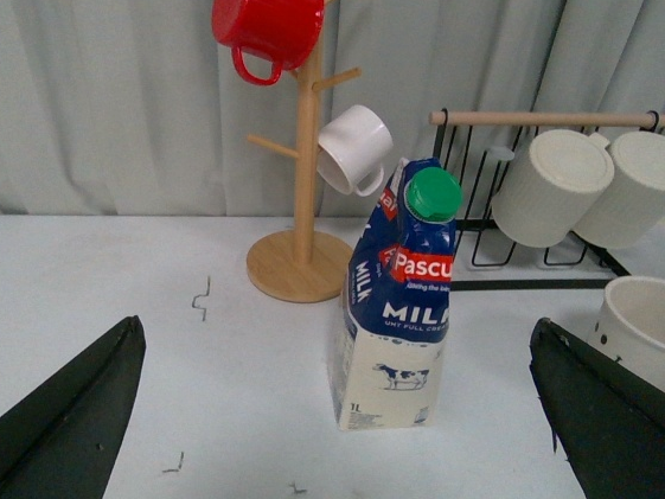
gripper tip distance to the wooden mug tree = 38.5 cm
pixel of the milk = [398, 299]
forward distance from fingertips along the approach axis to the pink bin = No pink bin visible
white mug (x, y) = [356, 146]
